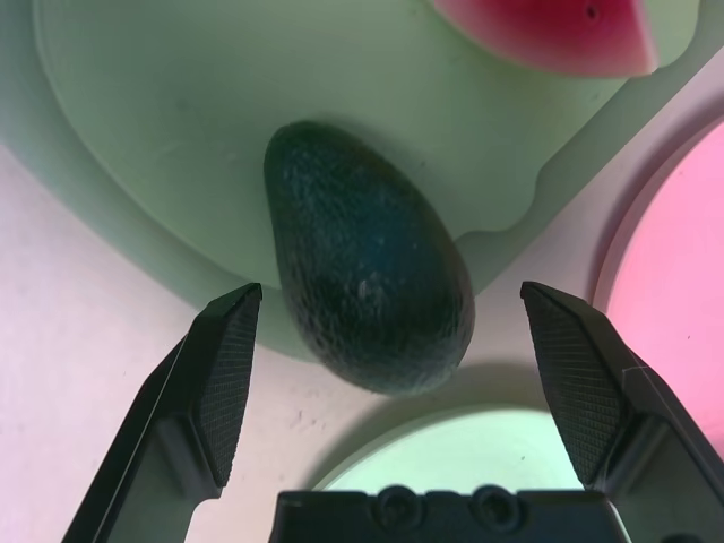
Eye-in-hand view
> closest to cam between the spot at pixel column 165, row 500 and the avocado at column 368, row 273?
spot at pixel column 165, row 500
> What's nearer the camera in this picture, the spot at pixel column 182, row 285 or the spot at pixel column 309, row 278?
spot at pixel column 309, row 278
> Depth reading at the spot at pixel column 77, row 491? Measure in cm. Just the number.
18.0
> From the camera, how far is the spot at pixel column 384, row 473? Measure in cm. Just the number.
20.0
> What distance is the spot at pixel column 623, row 503 from the camera at? Measure in cm. Just the number.
8.4
